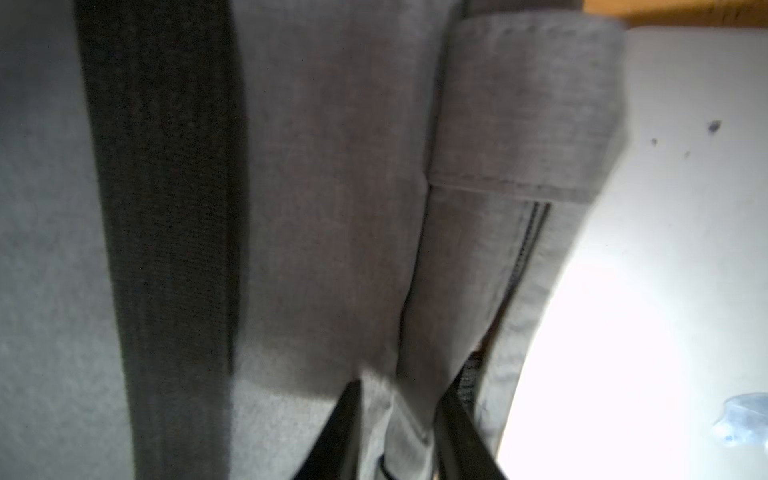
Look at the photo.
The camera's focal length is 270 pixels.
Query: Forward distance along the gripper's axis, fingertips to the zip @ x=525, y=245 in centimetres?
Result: 0.9
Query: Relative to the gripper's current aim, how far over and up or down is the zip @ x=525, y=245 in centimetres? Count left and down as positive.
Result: -4.0, -5.1
